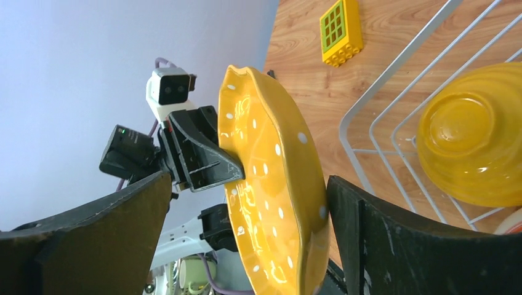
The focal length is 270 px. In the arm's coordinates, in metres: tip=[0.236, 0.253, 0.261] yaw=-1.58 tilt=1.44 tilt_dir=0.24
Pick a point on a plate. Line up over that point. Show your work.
Plate: at (287, 158)
Going straight down, the gripper lands at: (480, 210)
Offset right in the image: about 0.031 m, ignoring height (the point only appears left of the landing spot because of the viewpoint)
Offset up in the image: about 0.002 m
Image right, in the arm's axes = (cos(yaw), sin(yaw)) = (cos(-1.58), sin(-1.58)) = (-0.009, -1.000)
Image up, in the arm's axes = (-sin(yaw), cos(yaw)) = (1.000, -0.009)
Move = offset right * image right + offset up * image up = 0.031 * (-0.009, -1.000) + 0.002 * (1.000, -0.009) = (0.002, -0.031) m
Target = tip + move = (0.236, 0.253) + (0.002, -0.031) = (0.238, 0.222) m
Length of the move = sqrt(0.002^2 + (-0.031)^2) = 0.031 m
Already lined up (within 0.02 m)? 0.031 >= 0.02, so no
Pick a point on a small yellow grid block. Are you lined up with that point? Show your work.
Small yellow grid block: at (341, 35)
Going straight down, the gripper lands at: (480, 210)
Offset right in the image: about -0.091 m
Offset up in the image: about 0.292 m
Image right, in the arm's axes = (cos(yaw), sin(yaw)) = (cos(-1.58), sin(-1.58)) = (-0.009, -1.000)
Image up, in the arm's axes = (-sin(yaw), cos(yaw)) = (1.000, -0.009)
Move = offset right * image right + offset up * image up = -0.091 * (-0.009, -1.000) + 0.292 * (1.000, -0.009) = (0.293, 0.088) m
Target = tip + move = (0.236, 0.253) + (0.293, 0.088) = (0.529, 0.341) m
Length of the move = sqrt(0.293^2 + 0.088^2) = 0.306 m
Lined up (within 0.02 m)? 0.306 >= 0.02, so no
